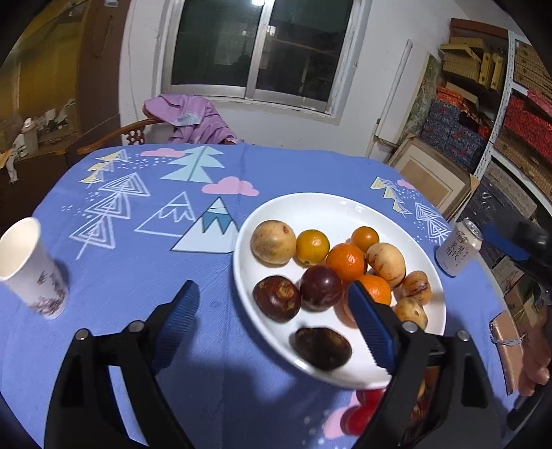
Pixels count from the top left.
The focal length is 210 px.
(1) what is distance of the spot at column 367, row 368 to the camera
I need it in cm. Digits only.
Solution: 14.2
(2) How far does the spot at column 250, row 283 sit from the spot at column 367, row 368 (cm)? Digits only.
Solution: 13.2
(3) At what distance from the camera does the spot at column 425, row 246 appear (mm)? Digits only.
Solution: 317
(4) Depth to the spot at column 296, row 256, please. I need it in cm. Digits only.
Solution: 23.3
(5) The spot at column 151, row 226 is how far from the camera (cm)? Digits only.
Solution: 23.4
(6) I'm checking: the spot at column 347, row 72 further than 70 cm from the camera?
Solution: yes
